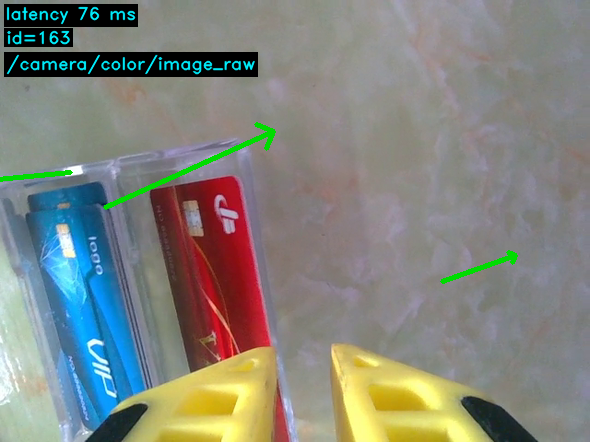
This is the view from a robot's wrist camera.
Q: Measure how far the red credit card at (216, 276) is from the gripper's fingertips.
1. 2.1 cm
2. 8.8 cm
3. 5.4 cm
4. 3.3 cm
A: 4
